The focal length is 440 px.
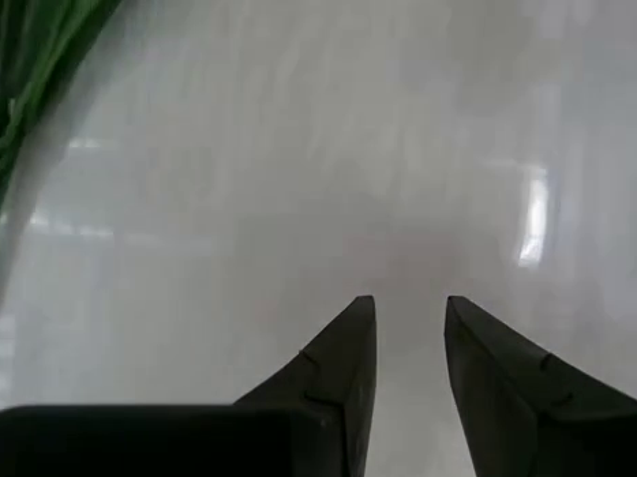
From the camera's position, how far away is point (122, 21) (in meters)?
0.17

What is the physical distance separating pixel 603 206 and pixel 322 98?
9.8 cm

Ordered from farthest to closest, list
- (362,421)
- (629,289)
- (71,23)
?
(71,23) → (629,289) → (362,421)

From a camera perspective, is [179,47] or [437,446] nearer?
[437,446]

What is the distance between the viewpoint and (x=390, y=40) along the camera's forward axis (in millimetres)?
146

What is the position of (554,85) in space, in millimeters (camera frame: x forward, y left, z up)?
(133, -76, 49)

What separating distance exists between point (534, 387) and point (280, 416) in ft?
0.14

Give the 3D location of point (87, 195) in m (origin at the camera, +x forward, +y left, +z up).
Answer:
(0.170, 0.083, 0.016)

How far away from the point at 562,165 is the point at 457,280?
0.163 ft

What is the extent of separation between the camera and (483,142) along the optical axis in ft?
0.45

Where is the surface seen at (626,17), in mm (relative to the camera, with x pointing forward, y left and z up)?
(129, -98, 71)

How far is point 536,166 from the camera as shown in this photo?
134 millimetres

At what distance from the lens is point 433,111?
14.2 cm

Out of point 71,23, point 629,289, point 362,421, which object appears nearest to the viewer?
point 362,421

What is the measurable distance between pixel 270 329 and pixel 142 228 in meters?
0.06

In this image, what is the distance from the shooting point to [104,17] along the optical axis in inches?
6.42

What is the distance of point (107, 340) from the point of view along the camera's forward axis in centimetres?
16.7

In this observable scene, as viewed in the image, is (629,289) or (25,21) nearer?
(629,289)

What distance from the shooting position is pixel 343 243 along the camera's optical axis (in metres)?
0.15

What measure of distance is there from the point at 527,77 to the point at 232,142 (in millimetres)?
101

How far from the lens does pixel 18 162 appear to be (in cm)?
17.7

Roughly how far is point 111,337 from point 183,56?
0.10m

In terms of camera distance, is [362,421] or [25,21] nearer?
[362,421]
